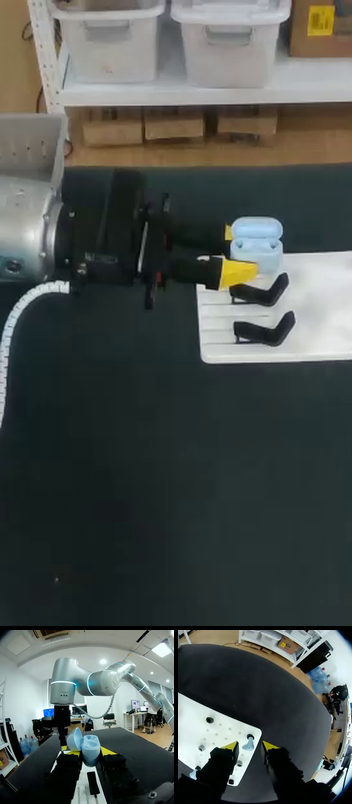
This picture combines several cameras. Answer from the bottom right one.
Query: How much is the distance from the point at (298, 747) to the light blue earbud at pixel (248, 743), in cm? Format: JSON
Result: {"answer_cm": 14.6}
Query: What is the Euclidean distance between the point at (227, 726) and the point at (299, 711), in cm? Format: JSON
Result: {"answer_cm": 17.2}
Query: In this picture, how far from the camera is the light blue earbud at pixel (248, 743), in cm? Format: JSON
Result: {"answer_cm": 10.7}
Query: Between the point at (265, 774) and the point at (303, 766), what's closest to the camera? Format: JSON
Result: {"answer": "point at (265, 774)"}
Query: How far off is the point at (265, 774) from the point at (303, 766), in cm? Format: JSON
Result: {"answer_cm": 14.5}
